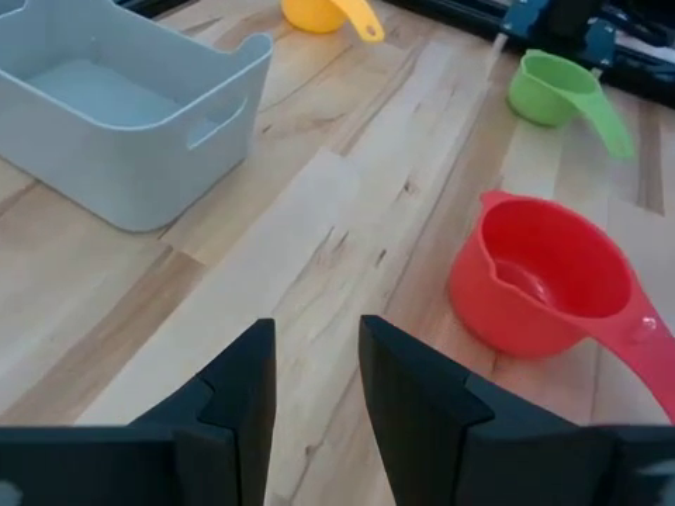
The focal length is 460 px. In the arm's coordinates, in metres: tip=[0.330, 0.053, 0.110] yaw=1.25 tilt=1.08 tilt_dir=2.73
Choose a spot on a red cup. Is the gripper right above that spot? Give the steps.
Red cup: at (543, 271)
Going straight down, the gripper lands at: (250, 481)
Offset right in the picture ~ 0.177 m
Offset up in the picture ~ 0.125 m
Picture right, in the arm's axes = (cos(yaw), sin(yaw)) = (cos(1.25), sin(1.25)) = (0.315, 0.949)
Picture up, in the arm's axes = (-sin(yaw), cos(yaw)) = (-0.949, 0.315)
Move = offset right * picture right + offset up * picture up = 0.177 * (0.315, 0.949) + 0.125 * (-0.949, 0.315) = (-0.063, 0.207) m
New position = tip + move = (0.330, 0.053) + (-0.063, 0.207) = (0.267, 0.260) m
Length of the move = sqrt((-0.063)**2 + 0.207**2) = 0.216 m
Lined up (within 0.02 m)? 0.216 >= 0.02, so no
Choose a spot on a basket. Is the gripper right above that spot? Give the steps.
Basket: at (108, 104)
Going straight down, the gripper lands at: (250, 481)
Offset right in the picture ~ -0.122 m
Offset up in the picture ~ 0.260 m
Picture right, in the arm's axes = (cos(yaw), sin(yaw)) = (cos(1.25), sin(1.25)) = (0.315, 0.949)
Picture up, in the arm's axes = (-sin(yaw), cos(yaw)) = (-0.949, 0.315)
Move = offset right * picture right + offset up * picture up = -0.122 * (0.315, 0.949) + 0.260 * (-0.949, 0.315) = (-0.285, -0.034) m
New position = tip + move = (0.330, 0.053) + (-0.285, -0.034) = (0.045, 0.019) m
Length of the move = sqrt((-0.285)**2 + (-0.034)**2) = 0.287 m
Lined up (within 0.02 m)? 0.287 >= 0.02, so no
